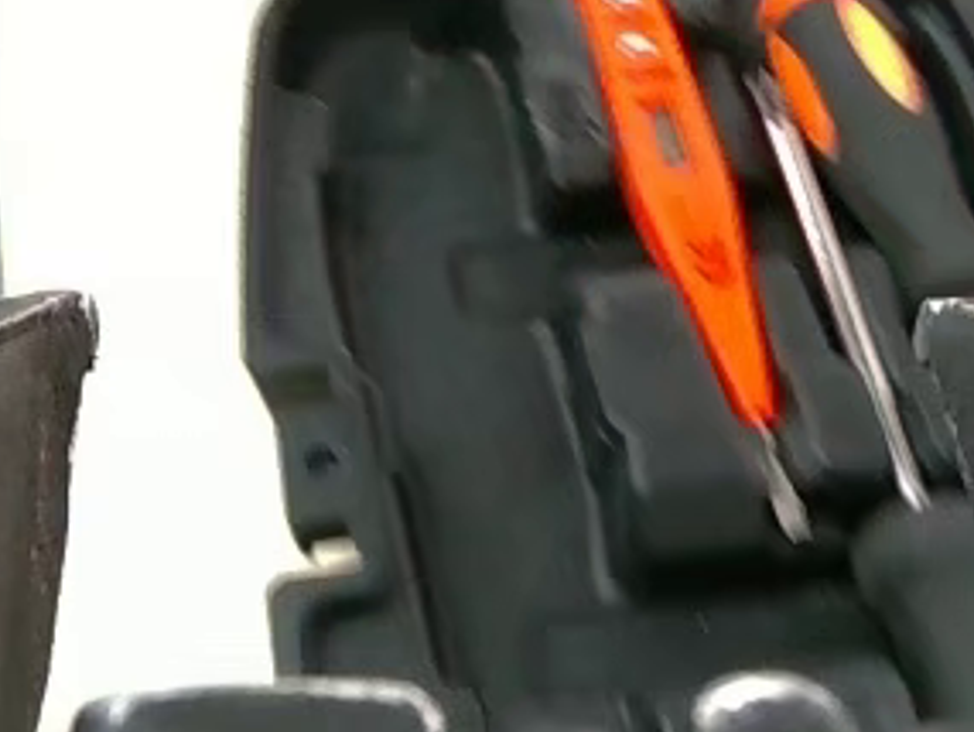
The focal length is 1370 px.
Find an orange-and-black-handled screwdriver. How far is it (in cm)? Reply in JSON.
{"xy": [678, 183], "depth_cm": 24.0}
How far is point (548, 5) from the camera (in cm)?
26.8
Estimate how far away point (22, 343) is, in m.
0.088
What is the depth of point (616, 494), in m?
0.208
